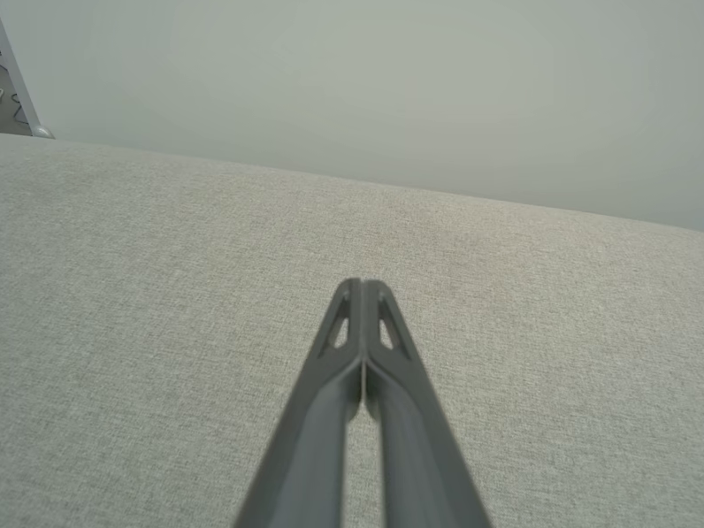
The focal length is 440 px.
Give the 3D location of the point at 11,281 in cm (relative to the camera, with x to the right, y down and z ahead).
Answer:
(-23.3, 1.2, 29.1)

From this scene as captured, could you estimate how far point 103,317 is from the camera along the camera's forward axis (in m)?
0.272

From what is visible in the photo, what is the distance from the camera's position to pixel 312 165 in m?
0.684

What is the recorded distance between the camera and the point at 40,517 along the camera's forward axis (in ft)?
0.626

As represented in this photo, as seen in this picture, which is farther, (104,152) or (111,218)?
(104,152)

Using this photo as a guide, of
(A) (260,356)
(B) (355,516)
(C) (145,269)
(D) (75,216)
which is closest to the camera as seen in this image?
(B) (355,516)

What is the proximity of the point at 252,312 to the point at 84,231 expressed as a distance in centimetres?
16.5

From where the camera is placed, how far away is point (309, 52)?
577 millimetres

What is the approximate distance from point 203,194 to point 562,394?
324 mm

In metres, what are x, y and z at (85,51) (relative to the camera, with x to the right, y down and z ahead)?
(-0.415, -0.330, 0.653)

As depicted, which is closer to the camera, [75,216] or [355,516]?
[355,516]

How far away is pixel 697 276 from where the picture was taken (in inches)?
14.32

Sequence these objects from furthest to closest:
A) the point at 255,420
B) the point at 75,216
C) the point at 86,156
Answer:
1. the point at 86,156
2. the point at 75,216
3. the point at 255,420

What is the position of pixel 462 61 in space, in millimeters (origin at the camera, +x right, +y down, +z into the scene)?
(139, -256, 541)

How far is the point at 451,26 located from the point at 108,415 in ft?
1.745

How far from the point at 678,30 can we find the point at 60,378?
2.162 feet

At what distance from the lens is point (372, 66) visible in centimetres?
57.1

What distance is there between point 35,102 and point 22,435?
74.7cm

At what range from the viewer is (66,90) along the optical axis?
0.705 metres

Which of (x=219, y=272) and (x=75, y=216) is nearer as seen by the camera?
(x=219, y=272)

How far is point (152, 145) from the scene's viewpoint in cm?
73.5

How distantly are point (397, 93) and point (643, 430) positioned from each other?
1.580 ft

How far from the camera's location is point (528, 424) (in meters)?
0.237
